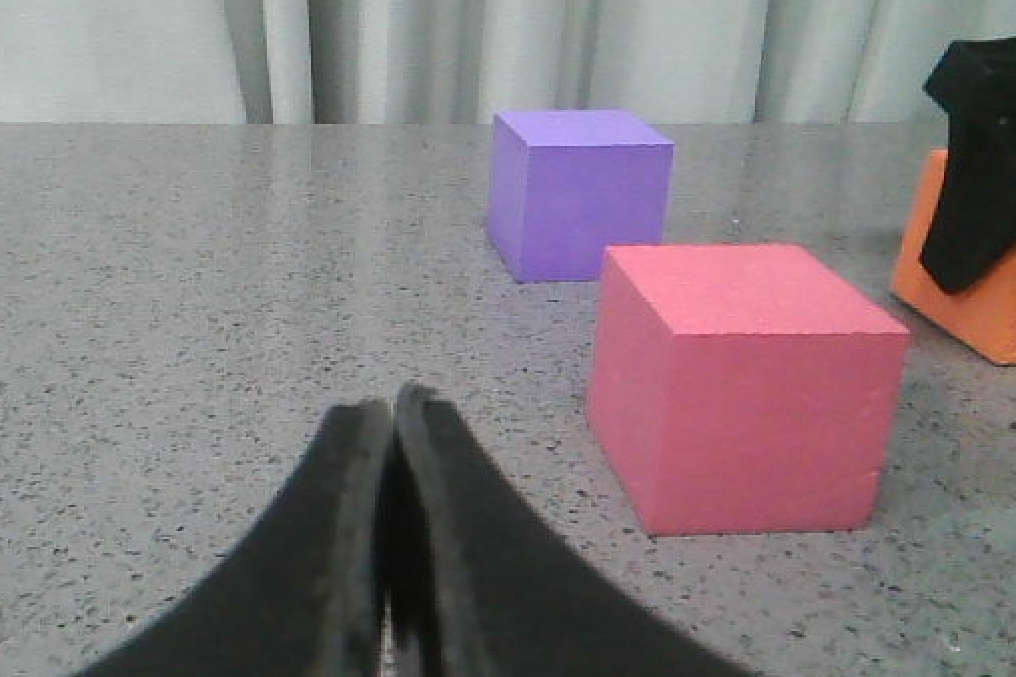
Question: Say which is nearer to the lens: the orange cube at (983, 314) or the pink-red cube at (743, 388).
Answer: pink-red cube

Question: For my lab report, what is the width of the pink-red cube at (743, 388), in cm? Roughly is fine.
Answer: 8

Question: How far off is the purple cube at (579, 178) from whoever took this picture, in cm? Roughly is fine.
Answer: 40

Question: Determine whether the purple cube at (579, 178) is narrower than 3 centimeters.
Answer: no

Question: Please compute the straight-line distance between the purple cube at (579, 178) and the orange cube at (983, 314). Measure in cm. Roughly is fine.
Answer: 15

